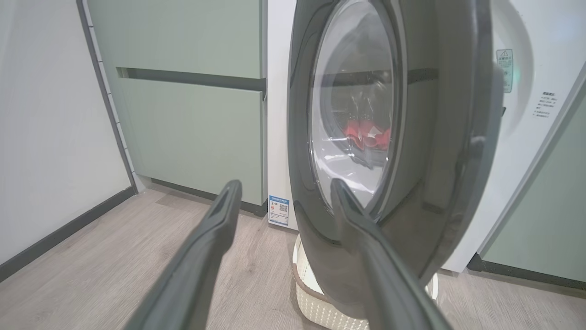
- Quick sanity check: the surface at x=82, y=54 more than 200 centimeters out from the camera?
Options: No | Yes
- No
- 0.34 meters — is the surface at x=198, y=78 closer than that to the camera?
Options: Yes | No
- No
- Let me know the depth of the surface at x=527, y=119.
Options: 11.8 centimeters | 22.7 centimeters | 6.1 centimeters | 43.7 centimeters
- 43.7 centimeters
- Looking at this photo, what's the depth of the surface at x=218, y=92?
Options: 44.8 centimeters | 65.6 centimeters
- 65.6 centimeters
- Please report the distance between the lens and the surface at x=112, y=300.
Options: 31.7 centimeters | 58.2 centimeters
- 58.2 centimeters
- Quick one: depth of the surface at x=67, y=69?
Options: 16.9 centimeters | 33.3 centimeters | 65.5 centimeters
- 65.5 centimeters
